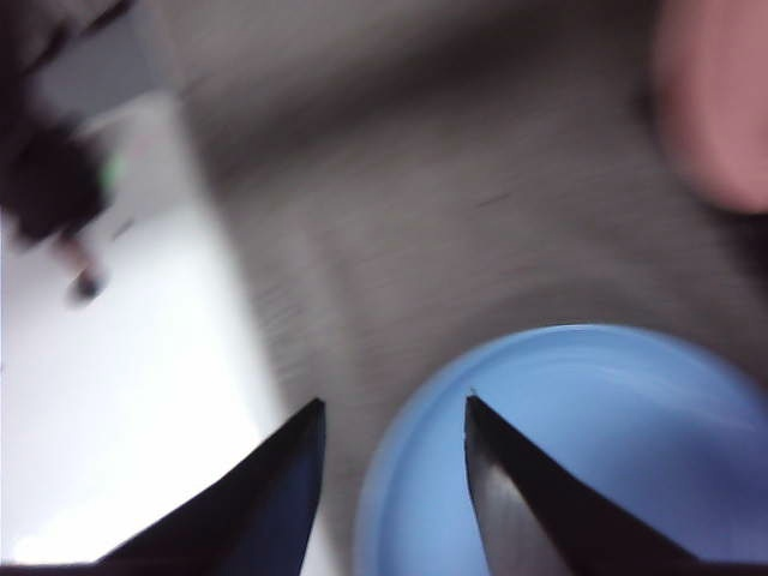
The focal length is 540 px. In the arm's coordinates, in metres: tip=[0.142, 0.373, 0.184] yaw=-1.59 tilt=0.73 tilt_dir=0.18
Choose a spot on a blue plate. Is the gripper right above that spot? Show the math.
Blue plate: at (646, 417)
Where the gripper would land: (444, 449)
Gap right in the image ≈ 0.097 m
Gap up in the image ≈ 0.016 m
Image right, in the arm's axes = (cos(yaw), sin(yaw)) = (cos(-1.59), sin(-1.59)) = (-0.019, -1.000)
Image up, in the arm's axes = (-sin(yaw), cos(yaw)) = (1.000, -0.019)
Move = gap right × image right + gap up × image up = 0.097 × (-0.019, -1.000) + 0.016 × (1.000, -0.019) = (0.014, -0.097) m
New position = tip + move = (0.142, 0.373) + (0.014, -0.097) = (0.156, 0.276) m
Distance to move = √(0.014² + (-0.097)²) = 0.098 m
Lined up (within 0.02 m)? 0.098 ≥ 0.02, so no
